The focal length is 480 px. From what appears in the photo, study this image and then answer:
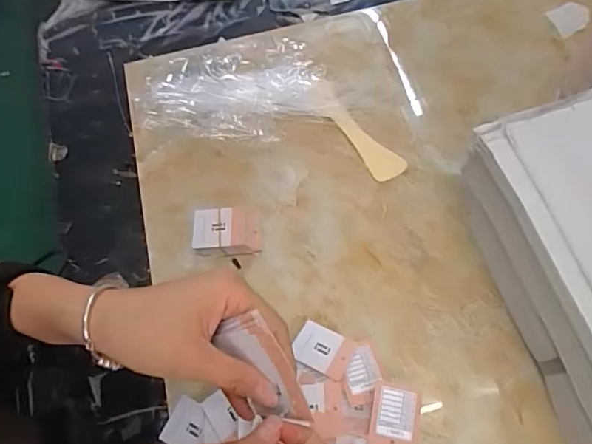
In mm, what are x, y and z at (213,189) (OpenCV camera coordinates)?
(-84, -33, 492)

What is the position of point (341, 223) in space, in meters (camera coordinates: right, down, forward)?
(0.044, 0.001, 0.466)

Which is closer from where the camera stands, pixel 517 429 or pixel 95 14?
pixel 517 429

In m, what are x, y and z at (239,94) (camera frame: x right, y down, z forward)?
(-0.056, -0.126, 0.479)

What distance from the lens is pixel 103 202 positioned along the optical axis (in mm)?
505

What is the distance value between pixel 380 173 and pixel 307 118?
0.323 ft

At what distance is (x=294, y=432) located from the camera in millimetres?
272

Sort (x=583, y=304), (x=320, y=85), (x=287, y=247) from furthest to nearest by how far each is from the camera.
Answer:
1. (x=320, y=85)
2. (x=287, y=247)
3. (x=583, y=304)

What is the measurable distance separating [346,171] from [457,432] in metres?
0.255

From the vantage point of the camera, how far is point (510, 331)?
1.357 feet

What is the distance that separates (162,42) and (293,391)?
1.578ft

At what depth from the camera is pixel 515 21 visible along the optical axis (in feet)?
1.825

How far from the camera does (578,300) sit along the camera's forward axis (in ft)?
1.117

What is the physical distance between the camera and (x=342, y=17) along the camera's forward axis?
57.5cm

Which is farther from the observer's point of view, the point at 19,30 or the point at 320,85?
the point at 19,30

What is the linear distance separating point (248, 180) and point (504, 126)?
244 millimetres

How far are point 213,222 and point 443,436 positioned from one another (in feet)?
0.874

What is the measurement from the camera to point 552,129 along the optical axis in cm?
37.5

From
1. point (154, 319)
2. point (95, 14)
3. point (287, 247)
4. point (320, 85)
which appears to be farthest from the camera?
point (95, 14)

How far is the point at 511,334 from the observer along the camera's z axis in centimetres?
41.2

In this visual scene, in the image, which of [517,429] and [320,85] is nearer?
[517,429]

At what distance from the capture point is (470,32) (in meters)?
0.559

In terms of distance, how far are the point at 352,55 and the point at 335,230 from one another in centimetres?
21.4
